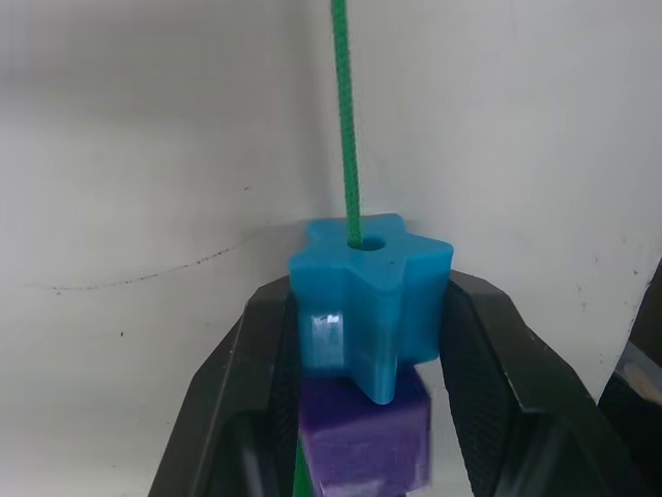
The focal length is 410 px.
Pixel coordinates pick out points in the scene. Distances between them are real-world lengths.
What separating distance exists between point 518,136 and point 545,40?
2.0 centimetres

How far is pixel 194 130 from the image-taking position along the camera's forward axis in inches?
3.49

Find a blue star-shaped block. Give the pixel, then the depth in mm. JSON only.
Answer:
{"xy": [368, 296], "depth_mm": 75}

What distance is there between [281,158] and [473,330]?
0.179 ft

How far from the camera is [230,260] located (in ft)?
0.339

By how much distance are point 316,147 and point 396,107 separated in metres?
0.020

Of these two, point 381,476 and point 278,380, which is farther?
point 381,476

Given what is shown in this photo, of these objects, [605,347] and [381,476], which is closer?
[381,476]

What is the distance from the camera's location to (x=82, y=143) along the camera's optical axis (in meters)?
0.088

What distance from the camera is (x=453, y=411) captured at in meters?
0.082

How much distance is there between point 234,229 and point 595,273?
0.326 ft

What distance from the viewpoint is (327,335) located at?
84 millimetres

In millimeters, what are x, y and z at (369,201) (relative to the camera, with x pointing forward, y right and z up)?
(99, 9, 11)

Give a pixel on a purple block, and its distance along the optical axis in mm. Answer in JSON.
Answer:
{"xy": [364, 439], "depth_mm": 88}

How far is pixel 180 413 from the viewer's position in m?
0.062

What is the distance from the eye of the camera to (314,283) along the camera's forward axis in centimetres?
8.0

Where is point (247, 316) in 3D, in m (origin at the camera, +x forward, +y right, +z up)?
(0.072, -0.015, -0.012)

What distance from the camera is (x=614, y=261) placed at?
0.367 feet

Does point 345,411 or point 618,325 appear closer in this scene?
point 345,411
